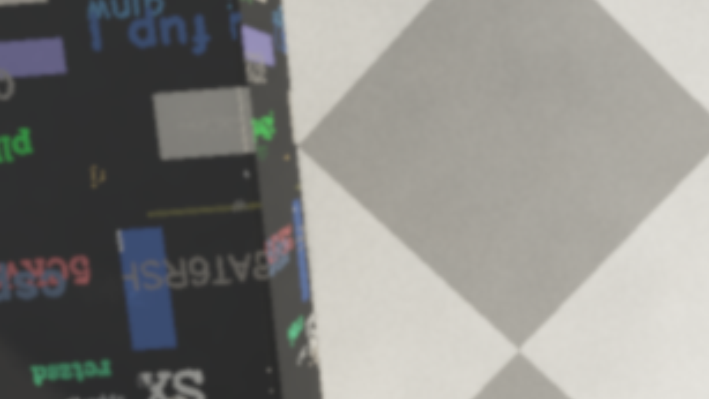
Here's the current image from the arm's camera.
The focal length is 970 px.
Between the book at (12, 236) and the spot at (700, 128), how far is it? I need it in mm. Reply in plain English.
Taking depth into account, the spot at (700, 128) and the book at (12, 236) are 91 mm apart.
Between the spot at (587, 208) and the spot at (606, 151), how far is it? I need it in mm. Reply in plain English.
Taking depth into account, the spot at (606, 151) and the spot at (587, 208) are 9 mm apart.
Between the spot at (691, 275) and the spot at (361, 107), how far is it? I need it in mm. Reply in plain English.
Taking depth into account, the spot at (361, 107) and the spot at (691, 275) are 54 mm apart.
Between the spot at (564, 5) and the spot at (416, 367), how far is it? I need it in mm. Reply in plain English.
Taking depth into account, the spot at (416, 367) and the spot at (564, 5) are 56 mm apart.
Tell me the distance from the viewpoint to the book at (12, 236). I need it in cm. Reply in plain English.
The camera sees the book at (12, 236) at a depth of 11.6 cm.
